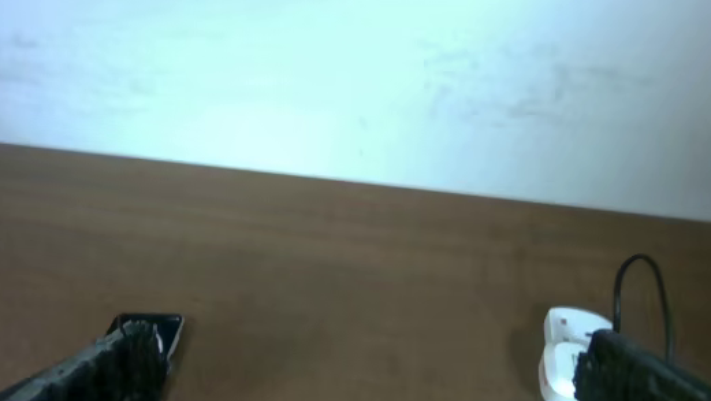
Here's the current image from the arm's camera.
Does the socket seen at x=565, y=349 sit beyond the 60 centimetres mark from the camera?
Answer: No
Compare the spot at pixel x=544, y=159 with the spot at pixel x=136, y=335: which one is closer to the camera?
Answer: The spot at pixel x=136, y=335
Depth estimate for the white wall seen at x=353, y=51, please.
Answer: 50.5 centimetres
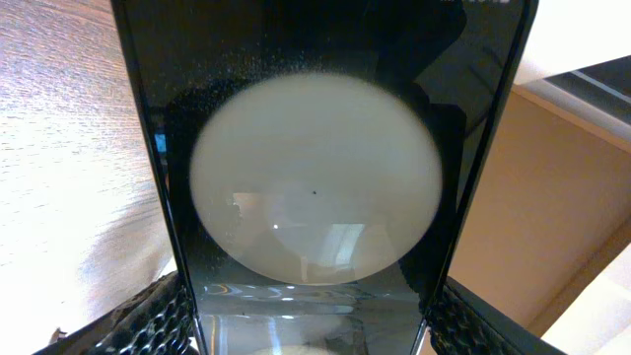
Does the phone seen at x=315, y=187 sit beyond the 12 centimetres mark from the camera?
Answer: No
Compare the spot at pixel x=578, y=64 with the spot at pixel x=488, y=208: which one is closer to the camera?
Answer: The spot at pixel x=578, y=64
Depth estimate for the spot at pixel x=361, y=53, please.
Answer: 6.1 centimetres
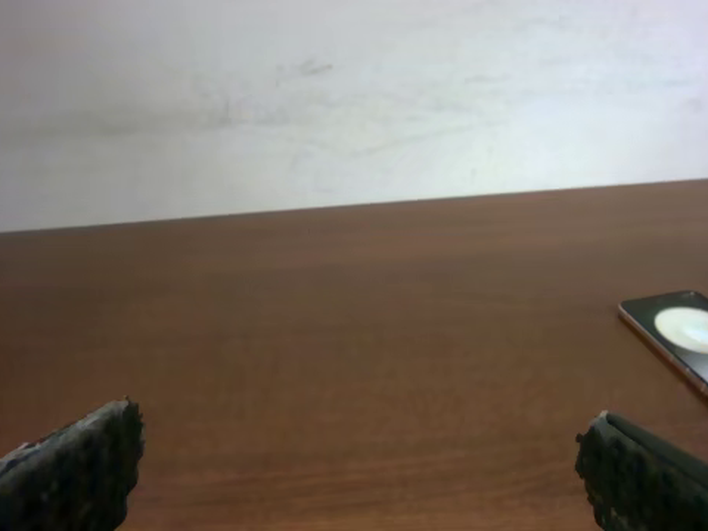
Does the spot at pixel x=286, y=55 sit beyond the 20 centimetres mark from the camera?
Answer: Yes
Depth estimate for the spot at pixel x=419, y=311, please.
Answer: 41.1 centimetres
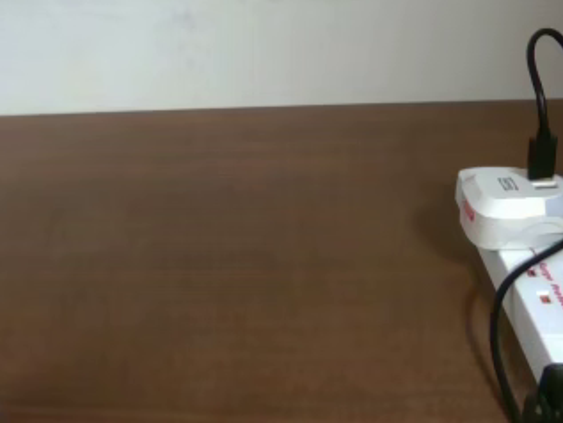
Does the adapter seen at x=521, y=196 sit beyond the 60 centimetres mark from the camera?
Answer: No
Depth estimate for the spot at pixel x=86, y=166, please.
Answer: 51.8 centimetres
